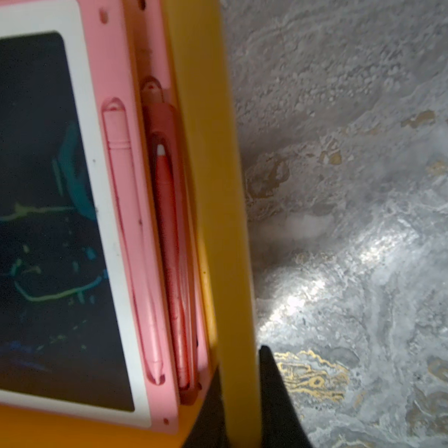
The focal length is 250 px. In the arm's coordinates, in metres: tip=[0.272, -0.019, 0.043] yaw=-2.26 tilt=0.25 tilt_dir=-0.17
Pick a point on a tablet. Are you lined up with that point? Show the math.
Tablet: at (19, 296)
Going straight down, the gripper lands at: (260, 308)
Error right in the image ~ -0.112 m
Error up in the image ~ 0.010 m
Image right, in the arm's axes = (cos(yaw), sin(yaw)) = (cos(-2.26), sin(-2.26)) = (-0.636, -0.772)
Image up, in the arm's axes = (-sin(yaw), cos(yaw)) = (0.772, -0.636)
Move = error right * image right + error up * image up = -0.112 * (-0.636, -0.772) + 0.010 * (0.772, -0.636) = (0.079, 0.080) m
Goal = tip + move = (0.272, -0.019) + (0.079, 0.080) = (0.351, 0.061) m
Length of the move = sqrt(0.079**2 + 0.080**2) = 0.112 m
Lined up (within 0.02 m)? 0.112 >= 0.02, so no
